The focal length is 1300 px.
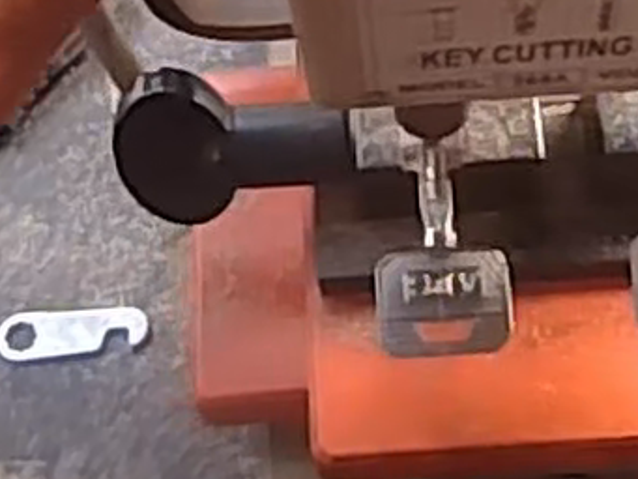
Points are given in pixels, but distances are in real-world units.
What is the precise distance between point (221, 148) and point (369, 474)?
0.08 meters

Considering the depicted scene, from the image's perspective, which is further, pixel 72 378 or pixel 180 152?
pixel 72 378

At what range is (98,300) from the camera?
0.39 m

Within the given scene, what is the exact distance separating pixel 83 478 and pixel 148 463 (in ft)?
0.06

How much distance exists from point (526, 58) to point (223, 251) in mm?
126

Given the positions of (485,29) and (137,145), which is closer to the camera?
(485,29)

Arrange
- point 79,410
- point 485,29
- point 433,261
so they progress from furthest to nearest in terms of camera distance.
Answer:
point 79,410 → point 433,261 → point 485,29

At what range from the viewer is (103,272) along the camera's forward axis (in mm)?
398

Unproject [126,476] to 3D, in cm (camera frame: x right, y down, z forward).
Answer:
(-5.5, 6.7, 37.1)

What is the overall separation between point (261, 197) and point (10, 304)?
0.10 metres

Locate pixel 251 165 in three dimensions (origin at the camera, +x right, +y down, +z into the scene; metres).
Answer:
(-0.015, -0.017, 0.299)

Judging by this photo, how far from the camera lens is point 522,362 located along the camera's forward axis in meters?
0.29

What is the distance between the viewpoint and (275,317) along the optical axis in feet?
1.07

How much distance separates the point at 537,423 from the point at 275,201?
90mm

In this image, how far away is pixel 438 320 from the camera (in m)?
0.27

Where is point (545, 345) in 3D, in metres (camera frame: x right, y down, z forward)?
(0.052, 0.024, 0.297)

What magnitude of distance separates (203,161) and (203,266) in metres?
0.04

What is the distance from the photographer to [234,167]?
29.9 cm

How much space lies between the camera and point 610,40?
0.22 meters

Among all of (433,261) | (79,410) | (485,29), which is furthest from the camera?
(79,410)

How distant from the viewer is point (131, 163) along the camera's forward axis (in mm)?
298

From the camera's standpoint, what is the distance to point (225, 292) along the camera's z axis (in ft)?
1.07
